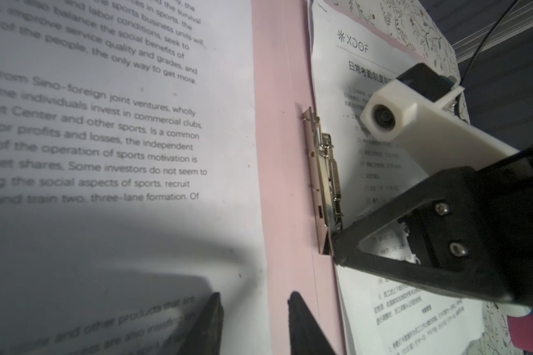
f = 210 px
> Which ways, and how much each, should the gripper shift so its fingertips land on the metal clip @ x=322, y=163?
Right by 4.9 centimeters, up by 3.7 centimeters, forward by 7.2 centimeters
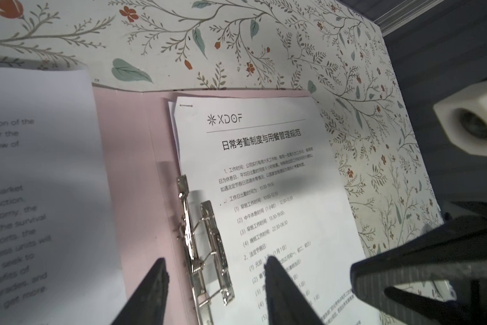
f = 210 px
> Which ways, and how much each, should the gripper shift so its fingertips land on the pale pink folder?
Left by 5.7 centimeters, up by 1.8 centimeters, forward by 8.5 centimeters
